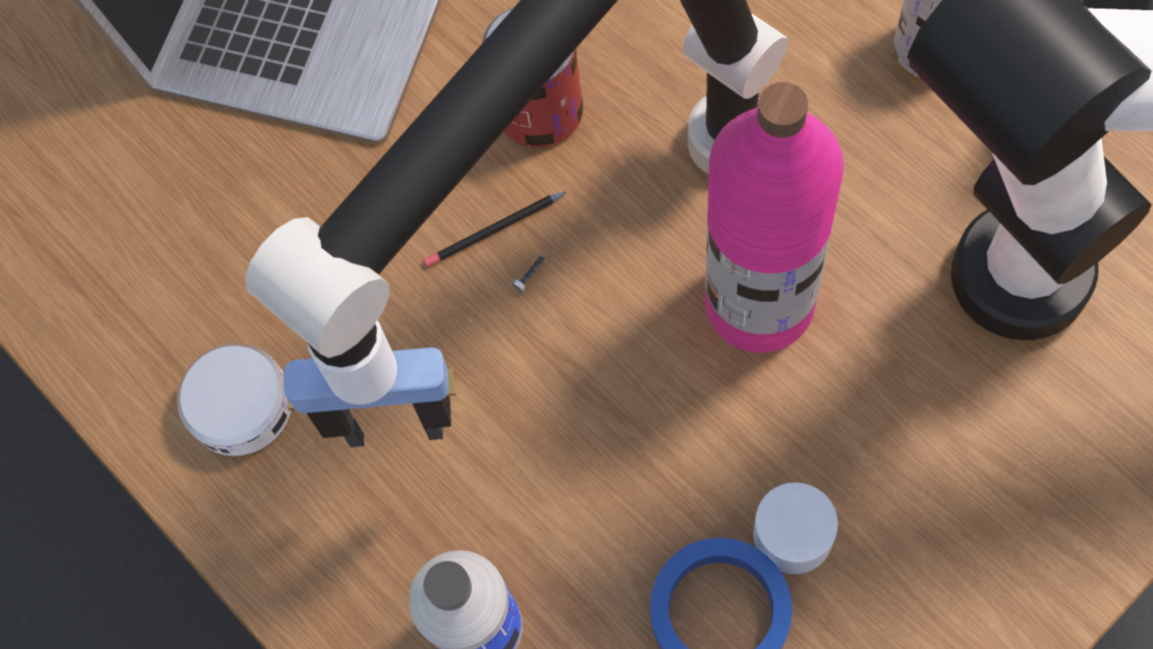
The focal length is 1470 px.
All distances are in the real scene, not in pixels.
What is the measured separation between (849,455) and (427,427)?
1.101ft

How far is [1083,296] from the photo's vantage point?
1.12 metres

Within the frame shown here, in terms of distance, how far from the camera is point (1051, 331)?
3.729ft

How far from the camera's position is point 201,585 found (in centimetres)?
174.7

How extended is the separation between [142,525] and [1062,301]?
1141mm

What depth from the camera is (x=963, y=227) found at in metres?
1.19

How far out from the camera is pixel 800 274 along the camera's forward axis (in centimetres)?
103.4

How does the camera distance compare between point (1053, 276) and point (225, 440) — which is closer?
point (1053, 276)

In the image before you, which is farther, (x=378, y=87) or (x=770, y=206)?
(x=378, y=87)

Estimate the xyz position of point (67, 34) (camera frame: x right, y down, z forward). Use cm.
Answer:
(-45.8, -26.1, 132.3)

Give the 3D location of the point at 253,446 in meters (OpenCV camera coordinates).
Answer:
(-0.252, 0.095, 1.147)

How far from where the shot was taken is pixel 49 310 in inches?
48.08

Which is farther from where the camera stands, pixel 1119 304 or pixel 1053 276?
pixel 1119 304

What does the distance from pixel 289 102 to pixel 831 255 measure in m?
0.48

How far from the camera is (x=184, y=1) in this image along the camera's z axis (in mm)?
1304

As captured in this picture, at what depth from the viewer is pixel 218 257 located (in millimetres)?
1228

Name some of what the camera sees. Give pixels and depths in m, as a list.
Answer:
- bottle [769,220]: 0.947 m
- cylinder [795,527]: 1.069 m

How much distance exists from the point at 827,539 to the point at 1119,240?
11.74 inches
